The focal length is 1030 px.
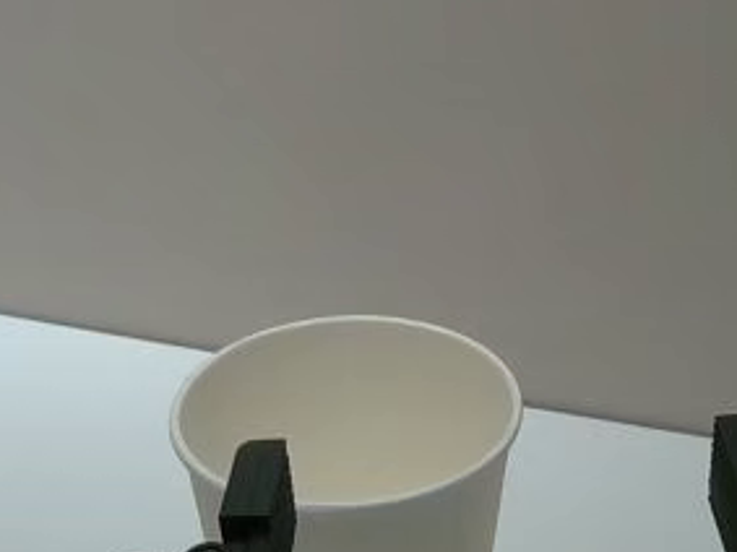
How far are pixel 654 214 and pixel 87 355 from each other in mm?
279

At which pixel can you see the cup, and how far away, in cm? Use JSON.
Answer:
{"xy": [345, 509], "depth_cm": 23.8}

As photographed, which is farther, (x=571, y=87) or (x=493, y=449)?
(x=571, y=87)

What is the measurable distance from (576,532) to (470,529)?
145 mm

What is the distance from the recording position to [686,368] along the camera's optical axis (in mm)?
426

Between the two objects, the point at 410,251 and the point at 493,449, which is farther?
the point at 410,251

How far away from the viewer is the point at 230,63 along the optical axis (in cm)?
44.1

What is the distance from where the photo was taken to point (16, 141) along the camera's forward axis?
0.504 metres

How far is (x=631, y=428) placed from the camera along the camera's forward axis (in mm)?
435

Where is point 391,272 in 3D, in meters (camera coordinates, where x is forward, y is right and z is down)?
(0.458, 0.011, -0.002)

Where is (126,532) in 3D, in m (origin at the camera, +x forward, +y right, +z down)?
(0.404, -0.089, 0.094)

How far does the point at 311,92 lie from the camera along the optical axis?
43.3 cm

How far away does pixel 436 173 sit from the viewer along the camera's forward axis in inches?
16.84

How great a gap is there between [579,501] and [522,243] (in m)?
0.106

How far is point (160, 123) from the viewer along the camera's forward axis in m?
0.468

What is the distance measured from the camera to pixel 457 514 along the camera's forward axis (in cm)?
24.9

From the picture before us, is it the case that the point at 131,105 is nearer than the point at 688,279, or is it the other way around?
the point at 688,279

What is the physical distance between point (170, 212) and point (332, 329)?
0.680 feet
